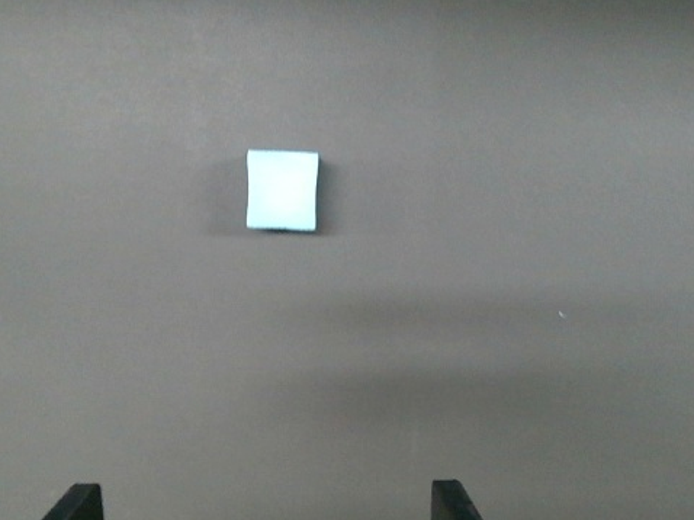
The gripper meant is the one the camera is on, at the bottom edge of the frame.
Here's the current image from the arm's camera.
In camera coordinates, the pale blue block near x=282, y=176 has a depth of 459 millimeters.
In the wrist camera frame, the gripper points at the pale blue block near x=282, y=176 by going up.
